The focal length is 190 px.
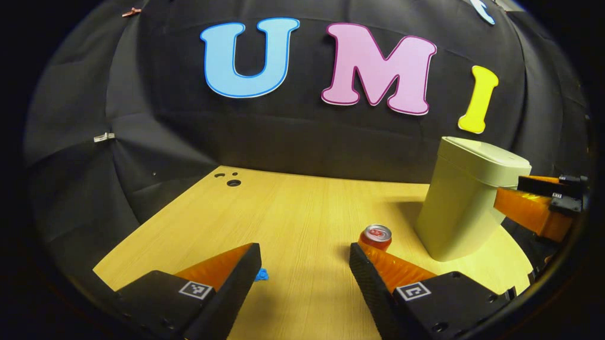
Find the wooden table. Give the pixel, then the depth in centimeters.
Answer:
[292, 210], 54.0 centimeters

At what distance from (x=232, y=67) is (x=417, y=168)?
0.776 m

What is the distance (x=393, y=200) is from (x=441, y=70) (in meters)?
0.545

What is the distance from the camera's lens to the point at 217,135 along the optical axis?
0.656 m

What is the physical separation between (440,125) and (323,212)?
52.7 cm

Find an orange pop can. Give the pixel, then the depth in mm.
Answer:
[375,237], 309 mm

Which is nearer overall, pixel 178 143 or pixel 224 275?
pixel 224 275

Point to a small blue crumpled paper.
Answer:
(262, 274)

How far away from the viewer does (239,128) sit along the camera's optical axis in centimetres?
63.4

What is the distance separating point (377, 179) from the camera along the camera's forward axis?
0.702m

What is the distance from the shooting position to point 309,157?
678mm

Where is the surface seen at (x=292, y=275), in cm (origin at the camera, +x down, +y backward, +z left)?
(23.9, -32.6, 2.0)

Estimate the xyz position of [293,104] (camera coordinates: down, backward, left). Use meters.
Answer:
(-0.235, -0.574, 0.028)

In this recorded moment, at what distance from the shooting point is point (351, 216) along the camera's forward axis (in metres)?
0.523

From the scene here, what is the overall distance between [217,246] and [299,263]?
19.1cm

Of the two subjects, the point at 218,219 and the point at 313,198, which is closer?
the point at 218,219

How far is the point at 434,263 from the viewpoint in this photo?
0.324 m

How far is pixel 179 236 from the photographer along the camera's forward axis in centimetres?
37.8

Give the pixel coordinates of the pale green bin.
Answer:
(468, 207)

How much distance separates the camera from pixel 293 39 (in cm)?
44.8

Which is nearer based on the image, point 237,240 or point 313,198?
point 237,240
